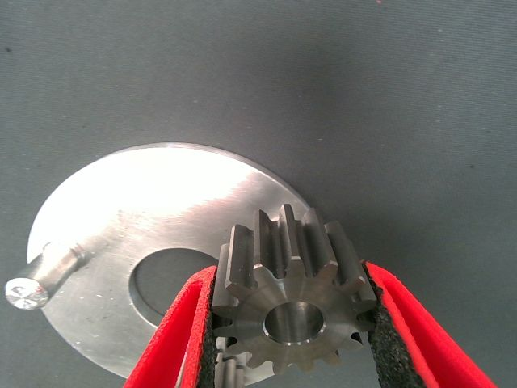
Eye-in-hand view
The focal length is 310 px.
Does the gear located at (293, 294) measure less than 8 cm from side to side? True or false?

true

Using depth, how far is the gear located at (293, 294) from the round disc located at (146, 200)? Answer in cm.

Around 7.3 cm, point to point.

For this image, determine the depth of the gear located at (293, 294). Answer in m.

Close to 0.076 m.

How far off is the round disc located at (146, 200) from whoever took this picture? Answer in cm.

About 12.1 cm.

